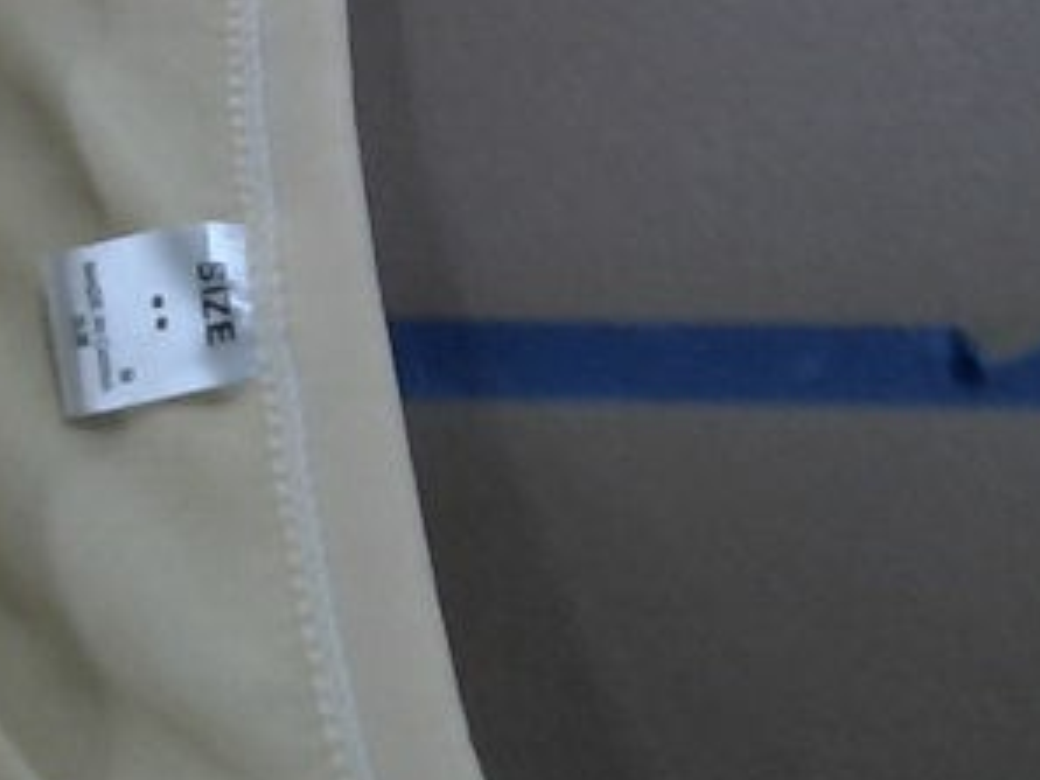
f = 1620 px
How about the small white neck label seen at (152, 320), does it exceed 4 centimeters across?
No.
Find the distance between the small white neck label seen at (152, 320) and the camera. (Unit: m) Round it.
Its depth is about 0.19 meters.
